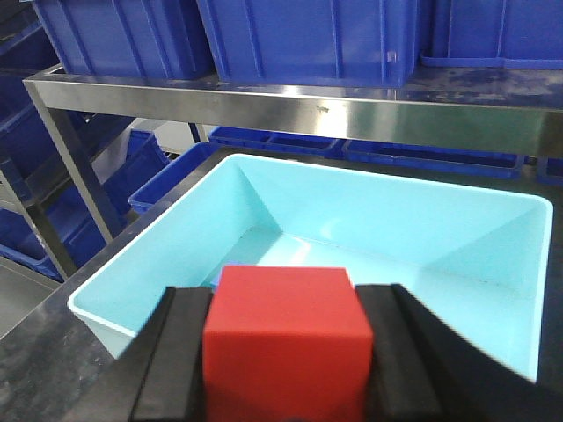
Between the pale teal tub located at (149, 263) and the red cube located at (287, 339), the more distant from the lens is the pale teal tub.
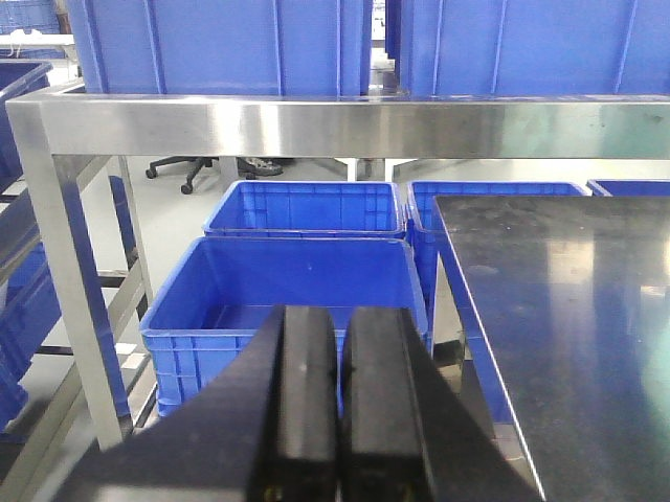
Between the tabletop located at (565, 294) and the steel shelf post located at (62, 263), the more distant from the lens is the steel shelf post.
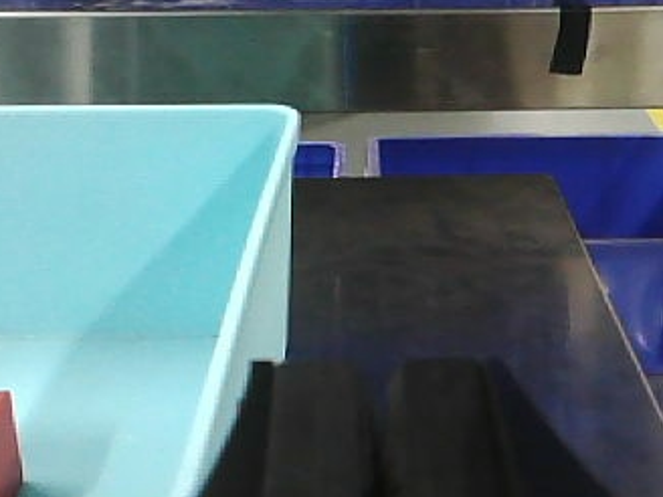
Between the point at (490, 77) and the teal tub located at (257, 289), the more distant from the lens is the point at (490, 77).
